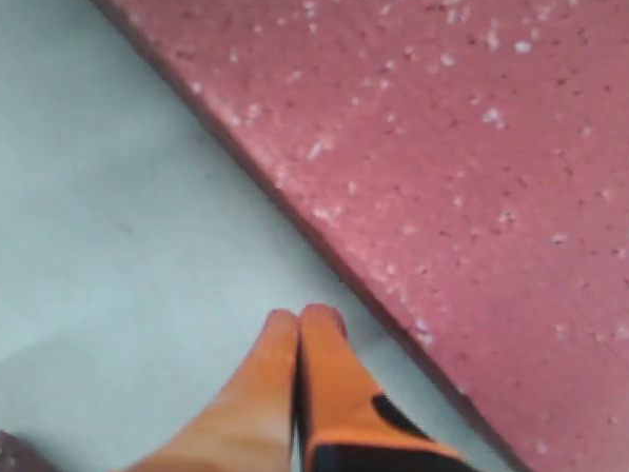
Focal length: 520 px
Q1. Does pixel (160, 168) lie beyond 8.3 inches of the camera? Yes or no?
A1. No

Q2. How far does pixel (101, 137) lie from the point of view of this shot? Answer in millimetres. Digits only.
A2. 137

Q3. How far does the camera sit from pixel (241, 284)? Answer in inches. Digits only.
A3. 5.9

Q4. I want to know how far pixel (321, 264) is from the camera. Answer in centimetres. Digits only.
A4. 15.4

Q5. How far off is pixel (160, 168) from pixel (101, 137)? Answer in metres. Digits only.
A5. 0.017

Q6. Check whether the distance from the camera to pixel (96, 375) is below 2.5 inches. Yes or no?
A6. No

